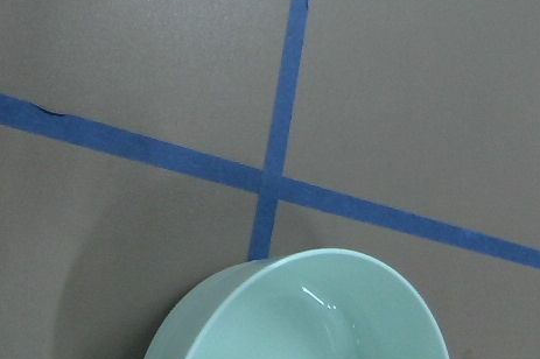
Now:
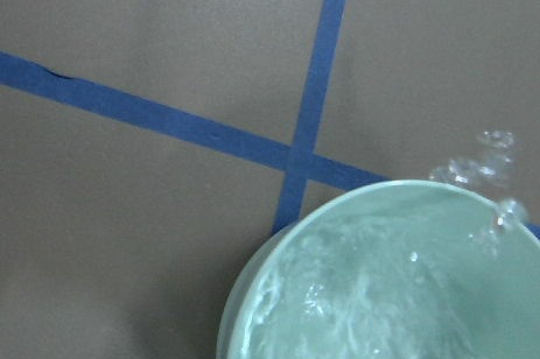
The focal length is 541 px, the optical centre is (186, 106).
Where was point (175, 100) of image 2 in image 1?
[158, 132]
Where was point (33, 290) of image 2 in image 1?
[32, 321]
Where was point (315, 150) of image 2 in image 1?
[284, 173]
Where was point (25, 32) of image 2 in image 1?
[17, 72]
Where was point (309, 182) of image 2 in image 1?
[280, 202]
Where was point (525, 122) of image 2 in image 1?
[459, 140]
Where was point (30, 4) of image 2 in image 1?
[22, 46]
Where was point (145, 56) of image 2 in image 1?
[129, 92]
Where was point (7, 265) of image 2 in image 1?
[7, 298]
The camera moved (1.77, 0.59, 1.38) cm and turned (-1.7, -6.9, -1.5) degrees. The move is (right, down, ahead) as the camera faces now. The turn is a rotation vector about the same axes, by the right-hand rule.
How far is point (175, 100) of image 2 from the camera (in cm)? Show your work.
In image 1: (158, 132)
Lens distortion: small
With the camera's turn undone = (158, 132) rotated by (1.7, 6.9, 1.5) degrees = (223, 116)
Shift in x = 223 - 175 = 48 px
Pixels from centre = 223 - 186 = 37 px
Depth = (focal length * move right - pixels from centre * move ahead) / shift = (541 * 1.77 - 37 * 1.38) / 48 = (957.57 - 51.06) / 48 = 906.51 / 48 = 18.9 cm
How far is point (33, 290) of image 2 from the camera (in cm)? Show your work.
In image 1: (32, 321)
Lens distortion: small
With the camera's turn undone = (32, 321) rotated by (1.7, 6.9, 1.5) degrees = (97, 294)
Shift in x = 97 - 33 = 64 px
Pixels from centre = 97 - 186 = -89 px
Depth = (focal length * move right - pixels from centre * move ahead) / shift = (541 * 1.77 - (-89) * 1.38) / 64 = (957.57 - (-122.82)) / 64 = 1080.39 / 64 = 16.9 cm
